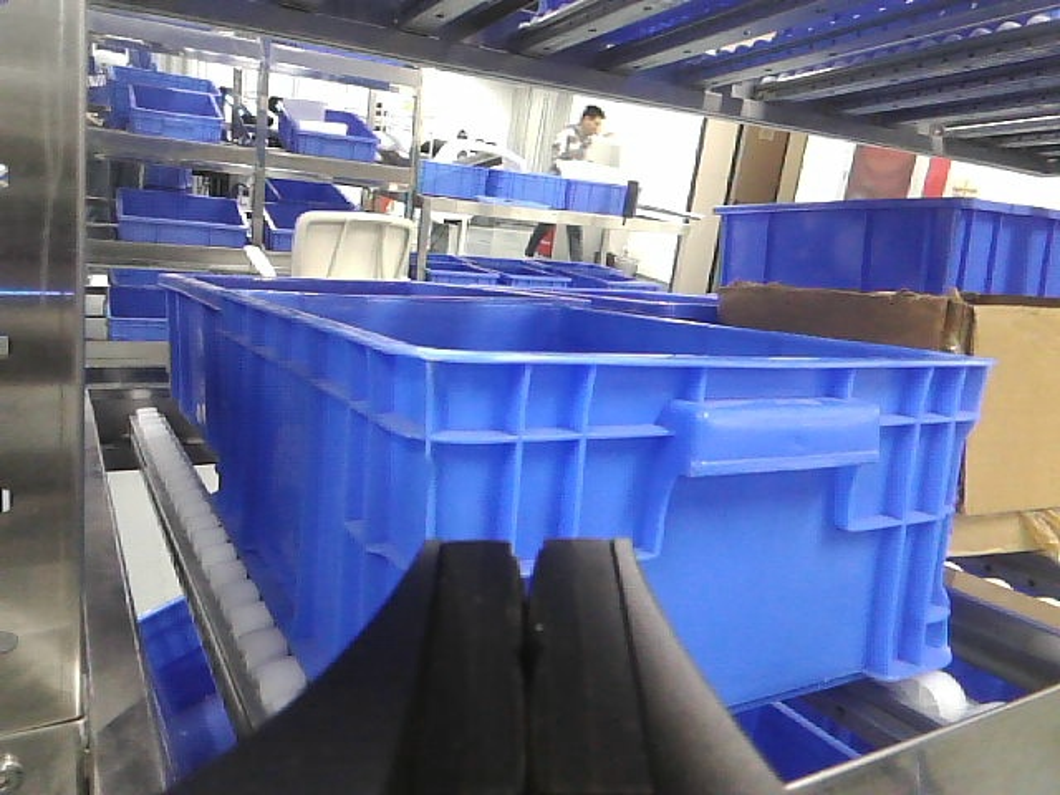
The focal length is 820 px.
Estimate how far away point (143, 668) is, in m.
0.342
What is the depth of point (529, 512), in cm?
29.6
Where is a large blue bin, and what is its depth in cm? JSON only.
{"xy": [547, 448], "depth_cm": 29.4}
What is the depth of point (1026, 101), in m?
1.176
